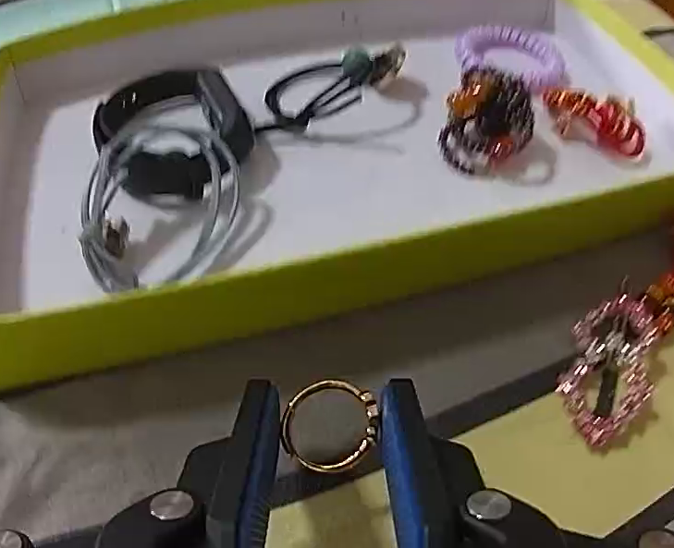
Question: How far into the scene is the spot at pixel (153,426), counting from the camera? In cm, please.
Answer: It's 14.1cm away.

Question: Measured from the camera, is the spot at pixel (170,418) farther than the spot at pixel (421,459)? Write 1 for yes and 0 for no.
Answer: 1

Question: Say the depth of the spot at pixel (451,511). In cm, please.
Answer: I'd say 8.1cm.

Question: Determine whether the spot at pixel (143,525) is positioned at a distance of less than 13cm from the camera. Write 1 for yes and 0 for no.
Answer: 1

Question: Which has the lower depth value, the spot at pixel (373,63) or the spot at pixel (557,345)?
Answer: The spot at pixel (557,345) is nearer the lens.

Question: Estimate the real-world distance between the spot at pixel (557,345) and the spot at pixel (153,426). In cm, please.
Answer: Around 11.8cm, point to point.

